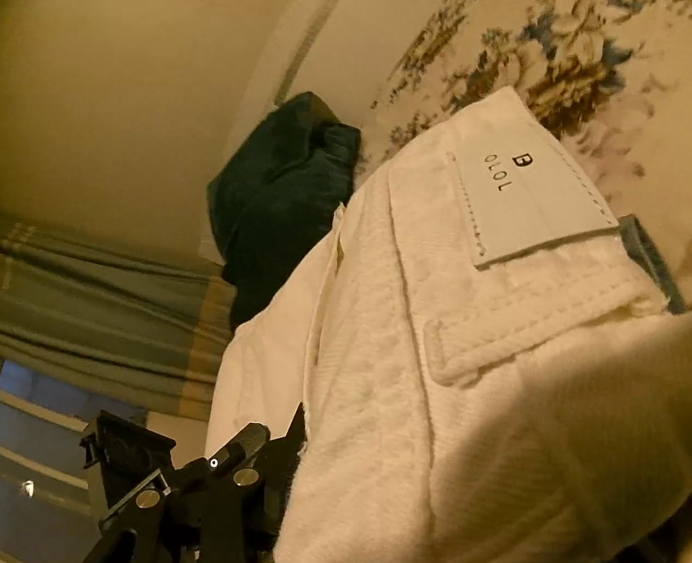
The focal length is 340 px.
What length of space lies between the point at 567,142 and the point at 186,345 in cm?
183.5

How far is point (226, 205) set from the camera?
1.01 metres

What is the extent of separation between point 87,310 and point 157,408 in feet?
2.29

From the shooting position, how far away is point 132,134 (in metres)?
1.20

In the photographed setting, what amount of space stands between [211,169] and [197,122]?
0.23 meters

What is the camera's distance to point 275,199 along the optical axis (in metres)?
0.92

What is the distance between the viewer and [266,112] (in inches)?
47.38

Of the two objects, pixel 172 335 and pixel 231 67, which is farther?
pixel 172 335

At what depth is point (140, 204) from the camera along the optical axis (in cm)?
145.4

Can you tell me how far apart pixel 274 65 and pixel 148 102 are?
1.874 ft

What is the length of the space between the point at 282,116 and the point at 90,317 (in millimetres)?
1405

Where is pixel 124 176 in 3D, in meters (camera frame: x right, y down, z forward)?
(-1.088, -0.550, 1.335)

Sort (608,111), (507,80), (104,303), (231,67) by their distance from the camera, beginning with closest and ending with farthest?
1. (608,111)
2. (507,80)
3. (231,67)
4. (104,303)

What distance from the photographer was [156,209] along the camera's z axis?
148.9 cm

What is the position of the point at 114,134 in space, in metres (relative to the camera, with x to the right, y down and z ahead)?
(-1.078, -0.717, 1.178)

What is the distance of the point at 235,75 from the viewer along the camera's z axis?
1084mm

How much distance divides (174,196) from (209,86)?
569mm

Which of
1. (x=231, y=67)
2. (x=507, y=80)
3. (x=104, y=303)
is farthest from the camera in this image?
(x=104, y=303)

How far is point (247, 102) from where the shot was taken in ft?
3.82

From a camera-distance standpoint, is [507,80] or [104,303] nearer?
[507,80]

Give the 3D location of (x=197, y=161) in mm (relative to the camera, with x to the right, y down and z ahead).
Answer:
(-662, -547, 1336)

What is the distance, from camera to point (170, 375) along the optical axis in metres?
1.46

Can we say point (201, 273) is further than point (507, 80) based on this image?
Yes
